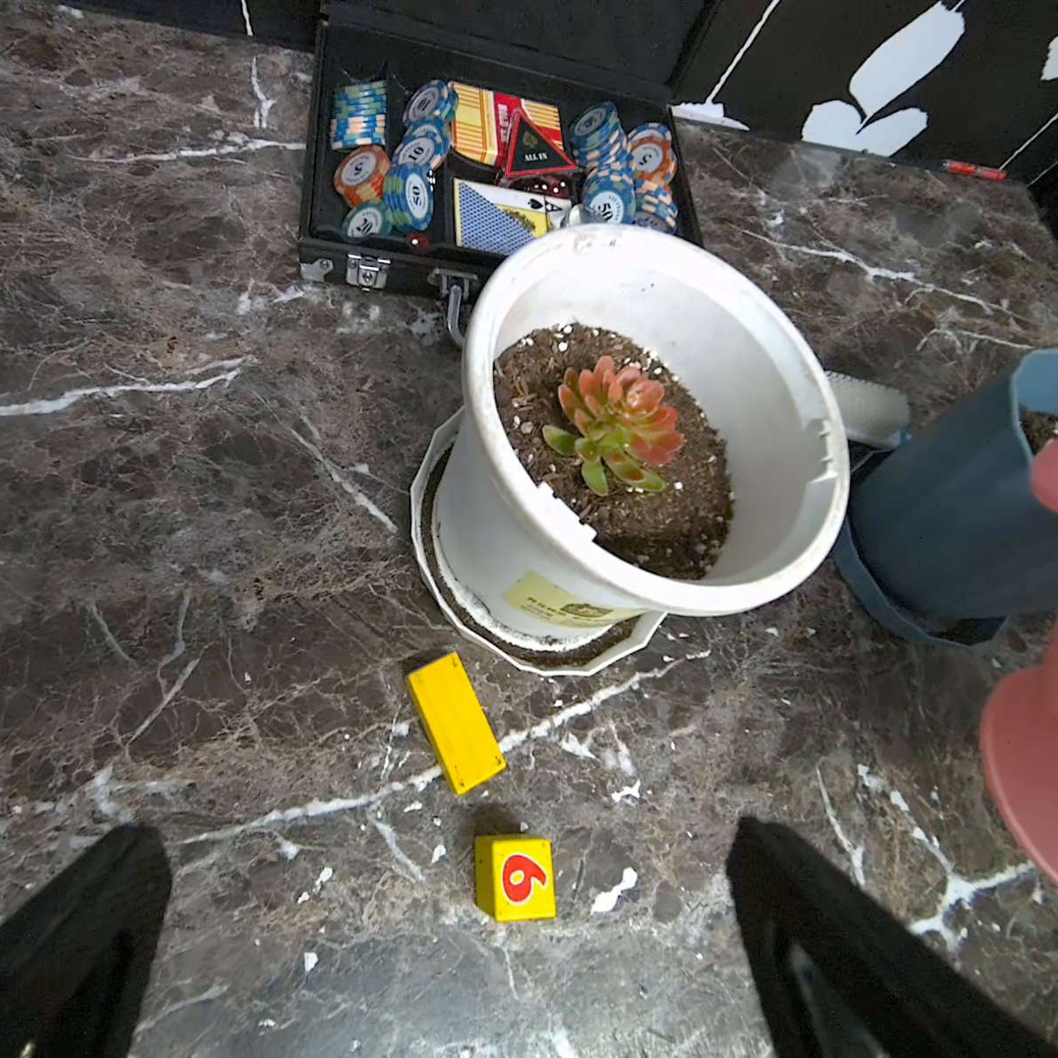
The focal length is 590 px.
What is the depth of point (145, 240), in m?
0.374
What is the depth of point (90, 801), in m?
0.263
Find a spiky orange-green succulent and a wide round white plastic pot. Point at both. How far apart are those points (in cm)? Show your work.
Spiky orange-green succulent: at (629, 438), depth ≈ 26.3 cm
Wide round white plastic pot: at (616, 277), depth ≈ 27.8 cm
Gap in the image plane ≈ 7.3 cm
Depth gap = 27.8 − 26.3 = 1.5 cm
Distance = √(gap in the image plane² + depth gap²) = √(7.3² + 1.5²) = 7.5 cm
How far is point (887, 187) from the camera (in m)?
0.590
